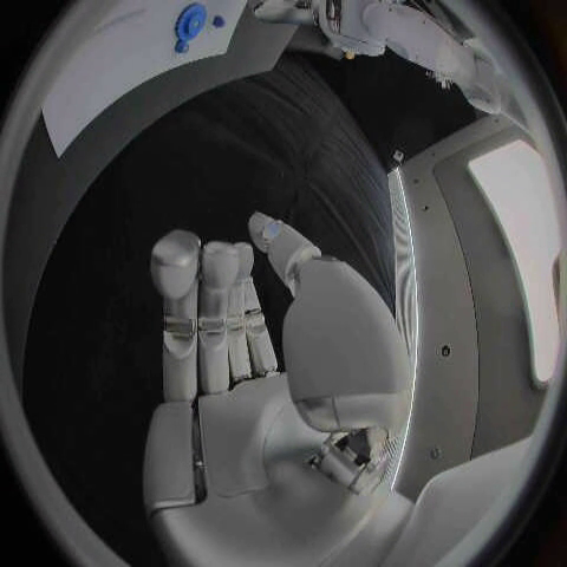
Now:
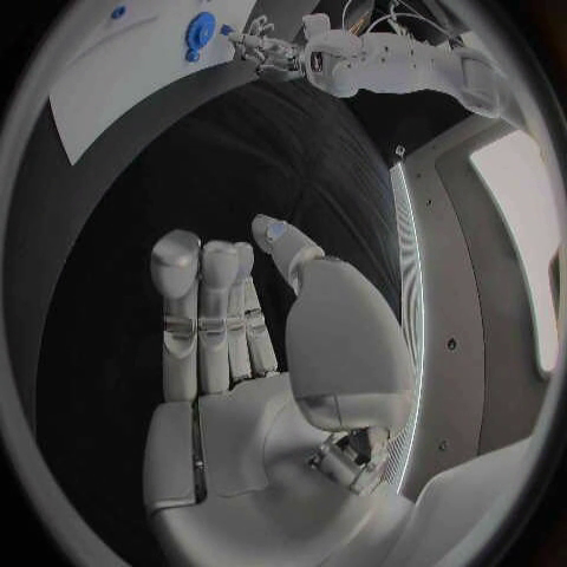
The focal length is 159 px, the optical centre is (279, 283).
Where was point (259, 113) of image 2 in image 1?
[256, 111]
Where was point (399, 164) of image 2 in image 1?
[397, 169]
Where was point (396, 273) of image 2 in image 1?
[390, 277]
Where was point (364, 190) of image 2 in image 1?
[360, 193]
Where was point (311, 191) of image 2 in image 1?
[306, 191]
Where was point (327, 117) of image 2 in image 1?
[326, 118]
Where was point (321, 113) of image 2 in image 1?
[320, 114]
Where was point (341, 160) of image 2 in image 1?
[339, 161]
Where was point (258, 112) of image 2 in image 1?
[255, 110]
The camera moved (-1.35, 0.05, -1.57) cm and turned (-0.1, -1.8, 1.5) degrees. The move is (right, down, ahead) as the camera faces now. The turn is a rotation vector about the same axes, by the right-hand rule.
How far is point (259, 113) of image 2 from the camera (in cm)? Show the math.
Same point in image 1: (256, 111)
Lens distortion: too large to triangulate
Depth ≈ 74.7 cm
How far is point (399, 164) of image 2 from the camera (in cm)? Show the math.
Same point in image 1: (397, 169)
Lens distortion: too large to triangulate
Depth ≈ 185.2 cm
